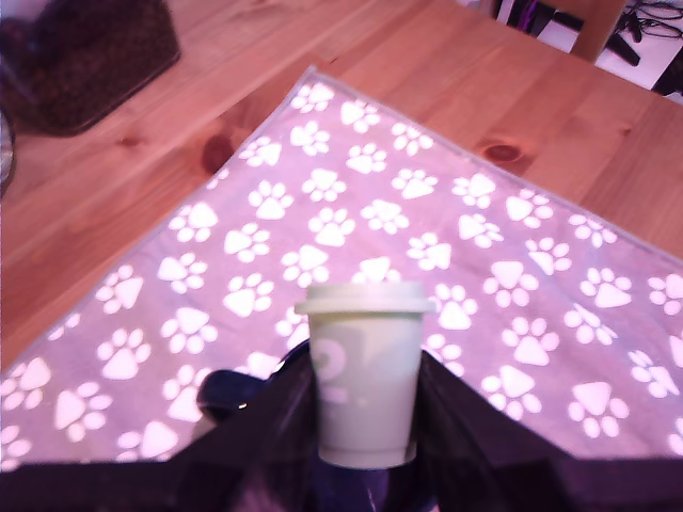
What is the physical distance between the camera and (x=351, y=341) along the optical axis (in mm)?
105

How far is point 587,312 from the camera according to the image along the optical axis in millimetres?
325

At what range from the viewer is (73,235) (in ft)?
1.169

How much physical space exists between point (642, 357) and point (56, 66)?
46.5cm

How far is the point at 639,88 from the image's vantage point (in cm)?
45.4

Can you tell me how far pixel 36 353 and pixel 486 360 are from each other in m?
0.283

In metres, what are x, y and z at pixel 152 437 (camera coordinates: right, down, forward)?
(-0.108, 0.105, 0.281)

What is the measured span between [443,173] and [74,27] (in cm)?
30.7

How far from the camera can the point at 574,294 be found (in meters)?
0.335

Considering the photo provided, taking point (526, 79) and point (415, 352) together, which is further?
point (526, 79)

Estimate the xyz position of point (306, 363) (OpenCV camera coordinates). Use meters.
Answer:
(-0.008, 0.027, 0.122)

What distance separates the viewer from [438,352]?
0.311 m

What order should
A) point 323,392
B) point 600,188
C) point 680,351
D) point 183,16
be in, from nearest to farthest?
point 323,392
point 680,351
point 600,188
point 183,16

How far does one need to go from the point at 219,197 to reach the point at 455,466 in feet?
1.041

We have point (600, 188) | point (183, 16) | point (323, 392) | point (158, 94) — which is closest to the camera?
point (323, 392)

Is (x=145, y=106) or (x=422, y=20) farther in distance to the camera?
(x=422, y=20)

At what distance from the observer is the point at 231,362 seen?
30.6 centimetres

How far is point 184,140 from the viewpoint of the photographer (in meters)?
0.410

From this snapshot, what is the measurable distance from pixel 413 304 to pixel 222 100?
0.384 metres

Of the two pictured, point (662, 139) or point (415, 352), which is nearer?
point (415, 352)

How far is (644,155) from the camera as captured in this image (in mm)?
406

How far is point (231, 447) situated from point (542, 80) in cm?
47.1

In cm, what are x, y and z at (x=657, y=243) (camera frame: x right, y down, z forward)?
(23.3, -0.9, 35.7)
